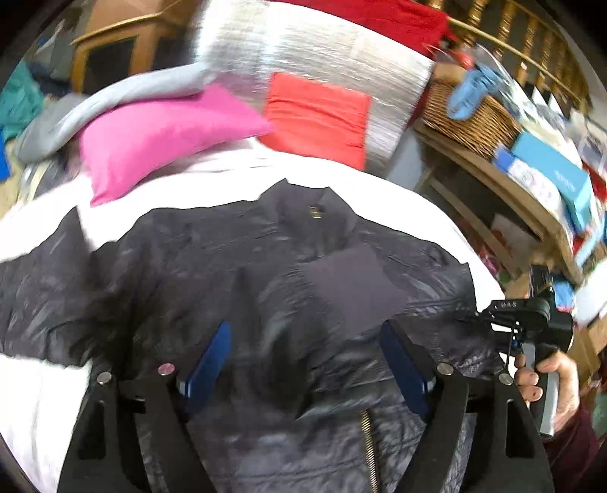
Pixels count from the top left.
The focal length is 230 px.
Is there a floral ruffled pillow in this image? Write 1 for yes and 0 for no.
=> 0
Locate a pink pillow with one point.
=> (160, 136)
